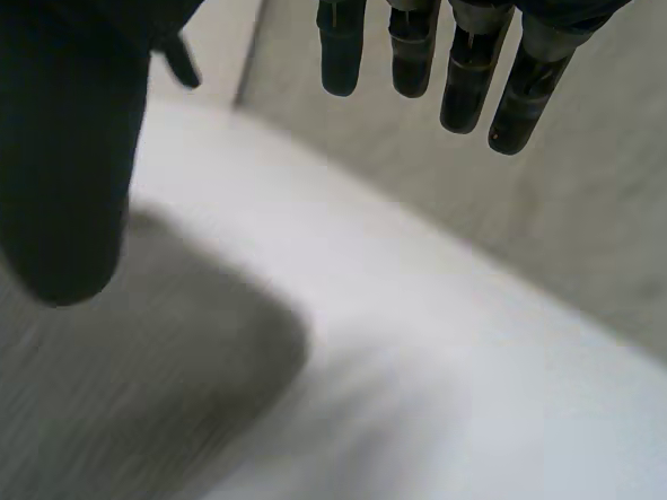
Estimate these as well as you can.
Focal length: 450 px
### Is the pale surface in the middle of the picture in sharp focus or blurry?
Blurry

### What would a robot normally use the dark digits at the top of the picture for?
Gripping and handling objects

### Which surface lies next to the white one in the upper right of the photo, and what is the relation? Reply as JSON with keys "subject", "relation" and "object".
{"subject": "grey surface", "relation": "next to", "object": "white surface"}

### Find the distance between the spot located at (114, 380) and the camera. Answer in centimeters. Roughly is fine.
22 centimeters.

